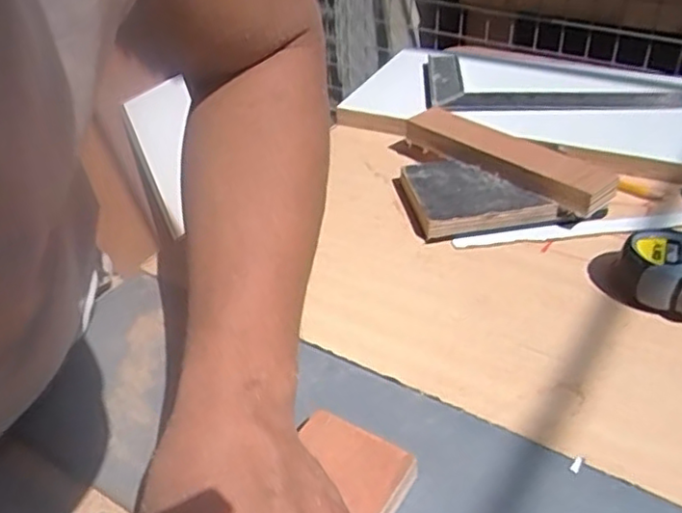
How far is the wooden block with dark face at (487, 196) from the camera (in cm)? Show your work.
Opposite edges: (417, 223), (553, 201)
True size ≈ 12.0 cm
Apparent size = √((553 - 417)² + (223 - 201)²) = 138 px
Focal length ≈ 660 px
Distance from the camera = focal length · true size / apparent size = 660 · 12.0 / 138 = 57.4 cm
